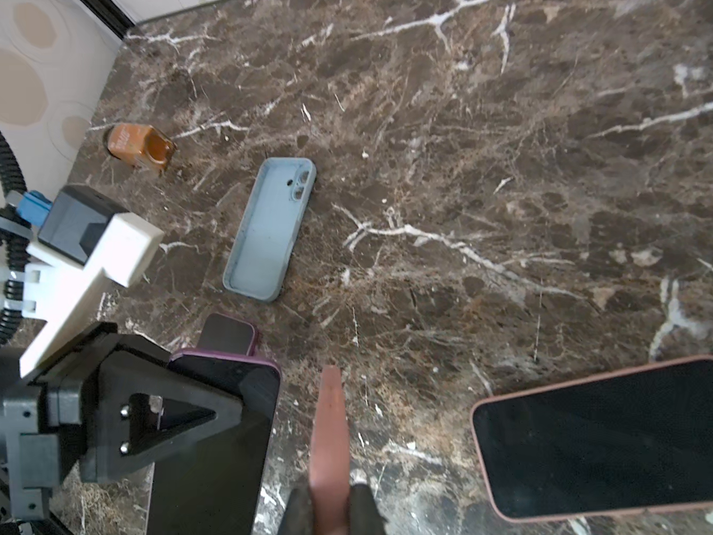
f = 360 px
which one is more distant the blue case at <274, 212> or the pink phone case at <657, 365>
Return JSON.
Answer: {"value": "blue case"}
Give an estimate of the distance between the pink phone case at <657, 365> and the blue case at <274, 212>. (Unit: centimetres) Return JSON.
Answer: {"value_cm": 34.2}
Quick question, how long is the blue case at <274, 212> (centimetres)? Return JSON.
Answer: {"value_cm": 15.3}
